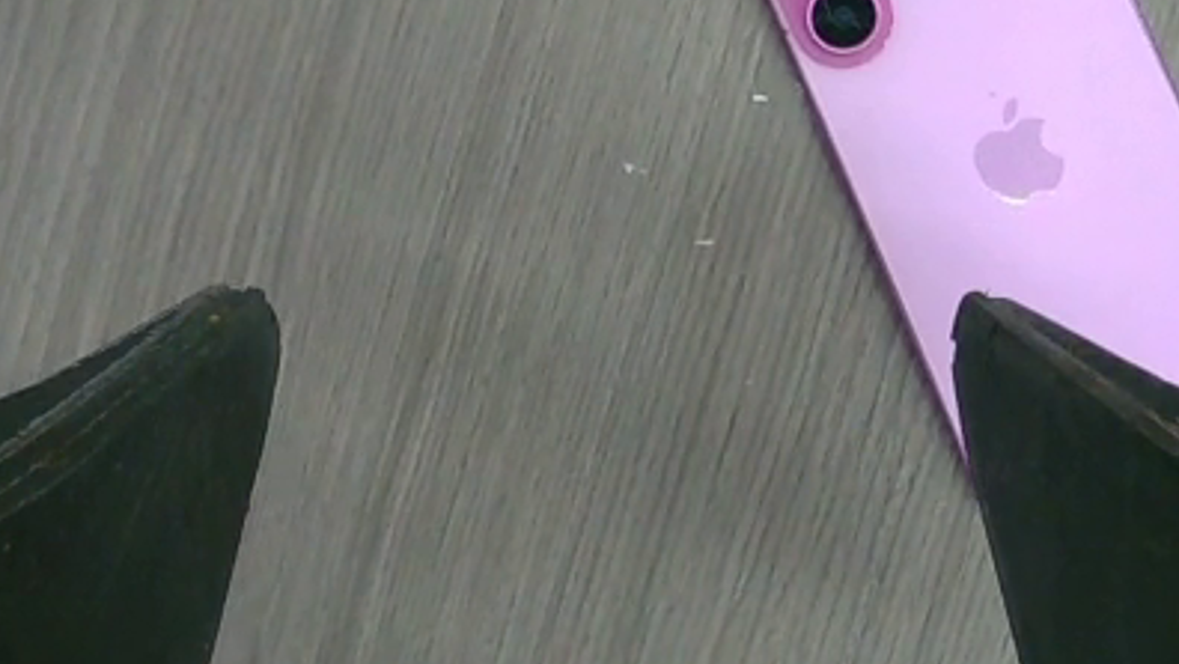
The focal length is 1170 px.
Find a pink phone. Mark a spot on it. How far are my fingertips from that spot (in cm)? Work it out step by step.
Where the fingertips would meet: pixel (613, 317), depth ~ 14.9 cm
Pink phone: pixel (983, 75), depth ~ 25.1 cm
Ahead = object depth - fingertip depth = 25.1 - 14.9 = 10.2 cm
Right of the fingertips ~ 7.7 cm
Down from the fingertips ~ -3.9 cm
Straight-line distance = sqrt(ahead**2 + right**2 + down**2) = sqrt(10.2**2 + 7.7**2 + (-3.9)**2) = 13.4 cm
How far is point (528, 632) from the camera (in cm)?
26.7
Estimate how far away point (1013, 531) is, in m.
0.128
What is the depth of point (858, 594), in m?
0.257
